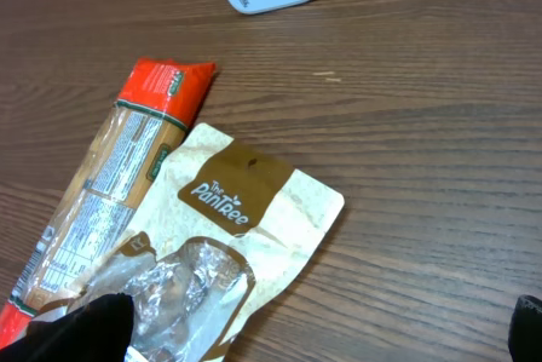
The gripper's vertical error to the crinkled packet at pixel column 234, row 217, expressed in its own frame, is 7 cm down.
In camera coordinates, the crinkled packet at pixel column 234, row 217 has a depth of 28 cm.
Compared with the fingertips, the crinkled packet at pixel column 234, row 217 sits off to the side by 6 cm to the left.
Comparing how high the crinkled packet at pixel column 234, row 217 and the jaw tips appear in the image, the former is higher.
